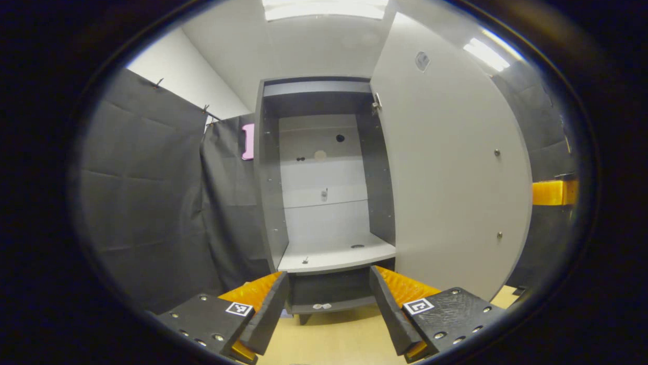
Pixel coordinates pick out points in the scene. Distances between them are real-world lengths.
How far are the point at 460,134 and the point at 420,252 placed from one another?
298mm

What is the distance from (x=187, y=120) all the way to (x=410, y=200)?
1401 mm

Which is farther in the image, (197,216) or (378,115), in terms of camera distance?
(197,216)

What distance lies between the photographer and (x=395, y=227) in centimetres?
42.7

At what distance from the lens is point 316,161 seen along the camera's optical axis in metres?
0.706

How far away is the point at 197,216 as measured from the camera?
833 mm

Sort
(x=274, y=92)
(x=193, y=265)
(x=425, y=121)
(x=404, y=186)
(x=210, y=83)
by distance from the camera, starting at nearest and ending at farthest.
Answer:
(x=425, y=121)
(x=404, y=186)
(x=274, y=92)
(x=193, y=265)
(x=210, y=83)

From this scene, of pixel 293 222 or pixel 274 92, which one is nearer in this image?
pixel 274 92

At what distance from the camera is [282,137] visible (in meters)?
0.704

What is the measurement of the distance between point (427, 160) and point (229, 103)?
2.601m

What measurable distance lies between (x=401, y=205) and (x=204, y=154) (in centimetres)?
126.6

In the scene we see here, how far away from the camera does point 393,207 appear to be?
45.7 centimetres

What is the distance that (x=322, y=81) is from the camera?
0.476 m

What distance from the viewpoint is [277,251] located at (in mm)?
435

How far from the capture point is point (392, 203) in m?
0.469

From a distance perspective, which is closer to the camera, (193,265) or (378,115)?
(378,115)

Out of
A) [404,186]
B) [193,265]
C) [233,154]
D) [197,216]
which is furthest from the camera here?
[233,154]

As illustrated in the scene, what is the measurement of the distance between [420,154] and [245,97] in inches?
116.33

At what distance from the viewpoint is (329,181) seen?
0.701m

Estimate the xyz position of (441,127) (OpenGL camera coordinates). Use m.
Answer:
(0.212, 0.111, -0.232)

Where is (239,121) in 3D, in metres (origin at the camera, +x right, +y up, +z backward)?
(-0.662, 0.545, -1.109)

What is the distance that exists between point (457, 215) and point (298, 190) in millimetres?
573

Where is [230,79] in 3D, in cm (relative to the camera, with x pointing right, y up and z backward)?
(-137.5, 172.4, -171.9)
